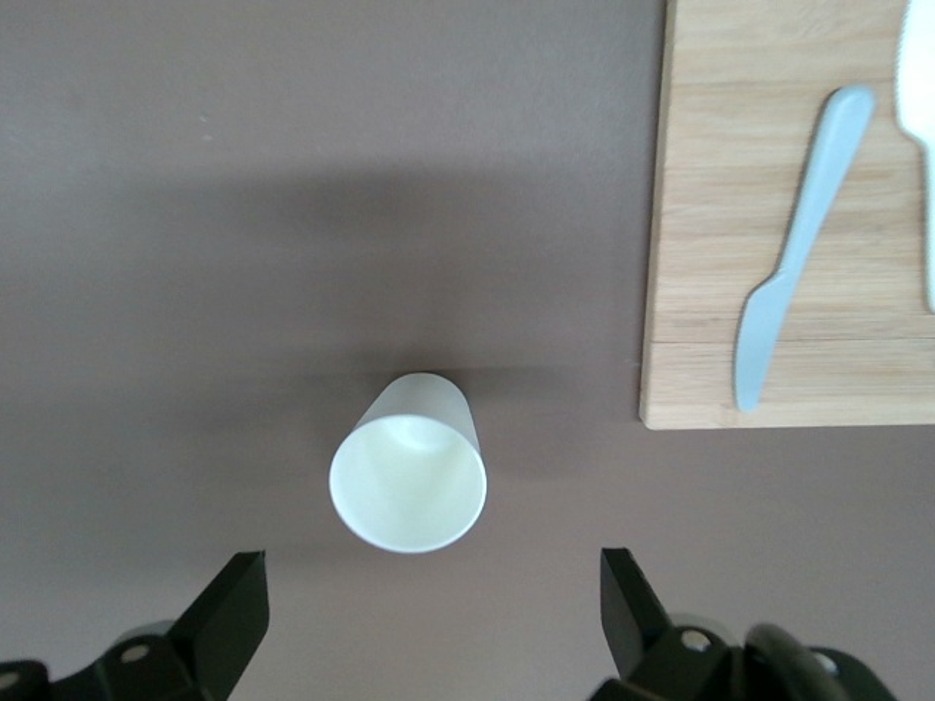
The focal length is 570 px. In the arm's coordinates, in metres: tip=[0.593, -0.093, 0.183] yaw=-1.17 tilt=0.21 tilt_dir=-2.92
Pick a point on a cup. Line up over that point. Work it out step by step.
Cup: pixel (406, 482)
Going straight down, the gripper lands at: (460, 357)
Error right in the picture ≈ -0.029 m
Error up in the picture ≈ -0.060 m
Picture right, in the arm's axes = (cos(yaw), sin(yaw)) = (cos(-1.17), sin(-1.17)) = (0.390, -0.921)
Picture up, in the arm's axes = (-sin(yaw), cos(yaw)) = (0.921, 0.390)
Move = error right × picture right + error up × picture up = -0.029 × (0.390, -0.921) + (-0.060) × (0.921, 0.390) = (-0.067, 0.003) m
Goal = tip + move = (0.593, -0.093) + (-0.067, 0.003) = (0.526, -0.090) m
Length of the move = √((-0.067)² + 0.003²) = 0.067 m
Lined up before moving (within 0.02 m)? 0.067 ≥ 0.02, so no
